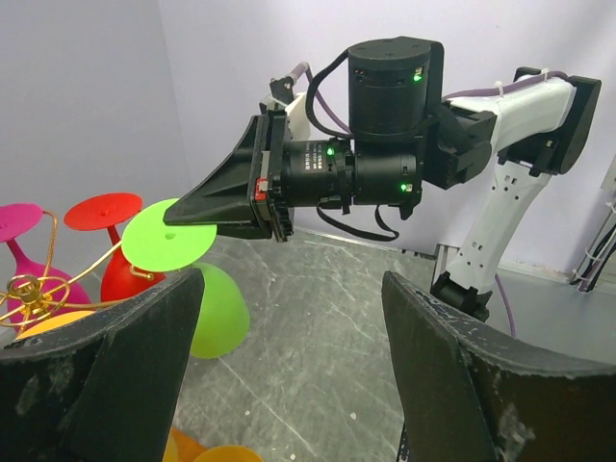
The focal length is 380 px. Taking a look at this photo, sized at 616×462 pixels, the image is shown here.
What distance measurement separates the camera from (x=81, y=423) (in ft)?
0.24

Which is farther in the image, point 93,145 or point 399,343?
point 93,145

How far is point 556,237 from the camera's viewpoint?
0.79 meters

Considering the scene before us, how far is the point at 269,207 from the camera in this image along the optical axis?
0.935ft

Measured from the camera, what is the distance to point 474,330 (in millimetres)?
89

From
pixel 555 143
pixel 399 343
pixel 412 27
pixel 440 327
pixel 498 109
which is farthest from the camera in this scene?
pixel 412 27

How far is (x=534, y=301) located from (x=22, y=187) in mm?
1004

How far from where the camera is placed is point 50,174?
28.27 inches

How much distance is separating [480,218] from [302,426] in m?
0.40

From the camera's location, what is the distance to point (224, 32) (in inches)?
32.39

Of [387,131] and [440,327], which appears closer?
[440,327]

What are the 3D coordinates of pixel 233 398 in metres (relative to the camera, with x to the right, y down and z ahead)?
(-0.115, 0.258, 0.584)

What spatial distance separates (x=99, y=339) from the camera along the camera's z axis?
78 mm

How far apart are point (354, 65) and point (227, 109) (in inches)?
28.81

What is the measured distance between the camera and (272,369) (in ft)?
2.06

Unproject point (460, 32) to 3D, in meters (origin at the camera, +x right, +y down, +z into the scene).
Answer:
(0.274, -0.360, 0.666)

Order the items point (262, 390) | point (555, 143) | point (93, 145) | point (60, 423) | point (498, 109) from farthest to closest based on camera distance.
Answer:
point (93, 145), point (262, 390), point (555, 143), point (498, 109), point (60, 423)

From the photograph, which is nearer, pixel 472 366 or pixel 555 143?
pixel 472 366

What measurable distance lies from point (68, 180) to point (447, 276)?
0.74 m

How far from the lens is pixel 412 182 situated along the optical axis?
0.29m

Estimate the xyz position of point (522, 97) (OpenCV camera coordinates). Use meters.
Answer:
(0.219, -0.138, 0.380)

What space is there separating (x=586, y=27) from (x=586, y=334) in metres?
0.53

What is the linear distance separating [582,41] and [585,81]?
0.28m
